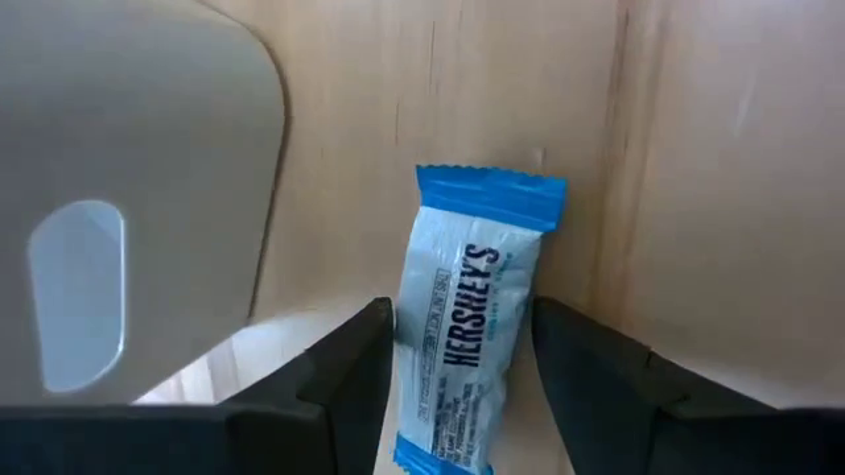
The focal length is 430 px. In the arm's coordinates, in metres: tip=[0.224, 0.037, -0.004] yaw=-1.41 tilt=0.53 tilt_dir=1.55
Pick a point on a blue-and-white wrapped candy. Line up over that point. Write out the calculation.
Blue-and-white wrapped candy: at (465, 329)
Going straight down, the gripper lands at: (465, 316)
Error right in the image ≈ 0.004 m
Error up in the image ≈ 0.001 m
Image right, in the arm's axes = (cos(yaw), sin(yaw)) = (cos(-1.41), sin(-1.41)) = (0.160, -0.987)
Image up, in the arm's axes = (-sin(yaw), cos(yaw)) = (0.987, 0.160)
Move = error right · image right + error up · image up = 0.004 · (0.160, -0.987) + 0.001 · (0.987, 0.160) = (0.002, -0.004) m
Target = tip + move = (0.224, 0.037) + (0.002, -0.004) = (0.226, 0.033) m
Distance to move = √(0.002² + (-0.004)²) = 0.004 m
Lined up before moving (within 0.02 m)? 0.004 < 0.02, so yes
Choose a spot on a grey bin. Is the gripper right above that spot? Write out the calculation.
Grey bin: at (132, 185)
Going straight down, the gripper lands at: (465, 316)
Error right in the image ≈ -0.065 m
Error up in the image ≈ 0.034 m
Image right, in the arm's axes = (cos(yaw), sin(yaw)) = (cos(-1.41), sin(-1.41)) = (0.160, -0.987)
Image up, in the arm's axes = (-sin(yaw), cos(yaw)) = (0.987, 0.160)
Move = error right · image right + error up · image up = -0.065 · (0.160, -0.987) + 0.034 · (0.987, 0.160) = (0.023, 0.070) m
Target = tip + move = (0.224, 0.037) + (0.023, 0.070) = (0.247, 0.107) m
Distance to move = √(0.023² + 0.070²) = 0.074 m
Lined up (within 0.02 m)? 0.074 ≥ 0.02, so no
